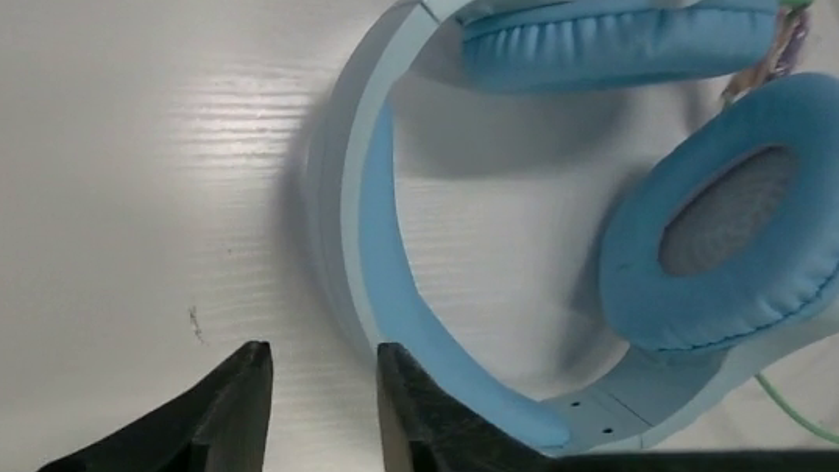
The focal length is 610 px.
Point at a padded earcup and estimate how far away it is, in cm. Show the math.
Pixel: (601, 41)
Edges: (462, 57), (773, 23)
Apparent span = √((773 - 462)² + (57 - 23)²) = 313 px
Actual span ≈ 10.1 cm
Depth = focal length × actual span / apparent span = 610 × 10.1 / 313 = 19.7 cm
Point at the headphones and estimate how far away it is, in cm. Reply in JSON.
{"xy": [719, 265], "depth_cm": 21.5}
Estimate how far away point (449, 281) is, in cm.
25.6
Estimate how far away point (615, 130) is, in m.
0.283
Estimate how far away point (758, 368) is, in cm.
22.3
